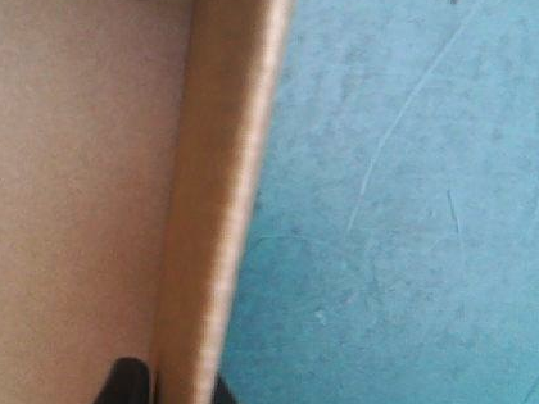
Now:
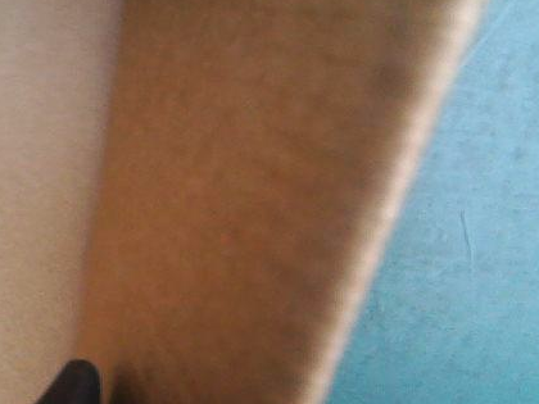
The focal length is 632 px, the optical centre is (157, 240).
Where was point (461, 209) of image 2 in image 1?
[448, 187]
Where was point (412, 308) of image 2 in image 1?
[408, 282]
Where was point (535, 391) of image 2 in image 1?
[524, 360]
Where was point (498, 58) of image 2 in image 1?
[474, 48]
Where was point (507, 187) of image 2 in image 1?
[488, 166]
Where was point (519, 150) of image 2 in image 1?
[496, 131]
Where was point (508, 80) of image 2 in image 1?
[484, 67]
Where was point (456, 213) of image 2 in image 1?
[443, 191]
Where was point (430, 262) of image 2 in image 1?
[422, 237]
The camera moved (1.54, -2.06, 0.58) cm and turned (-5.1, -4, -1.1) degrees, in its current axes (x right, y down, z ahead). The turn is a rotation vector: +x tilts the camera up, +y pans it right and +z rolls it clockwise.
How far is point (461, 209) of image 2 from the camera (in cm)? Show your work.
Same point in image 1: (448, 187)
Lens distortion: small
Without the rotation = (448, 187) rotated by (5.1, 4, 1.1) degrees = (509, 133)
Disparity in y = 133 − 209 = -76 px
Pixels from centre = 133 − 240 = -107 px
Depth = (focal length × move down − pixels from centre × move ahead) / disparity = (632 × (-2.06) − (-107) × 0.58) / (-76) = (-1301.92 − (-62.06)) / (-76) = -1239.86 / (-76) = 16.3 cm
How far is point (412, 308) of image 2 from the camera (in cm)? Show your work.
Same point in image 1: (408, 282)
Lens distortion: small
Without the rotation = (408, 282) rotated by (5.1, 4, 1.1) degrees = (460, 231)
Disparity in y = 231 − 308 = -77 px
Pixels from centre = 231 − 240 = -9 px
Depth = (focal length × move down − pixels from centre × move ahead) / disparity = (632 × (-2.06) − (-9) × 0.58) / (-77) = (-1301.92 − (-5.22)) / (-77) = -1296.7 / (-77) = 16.8 cm
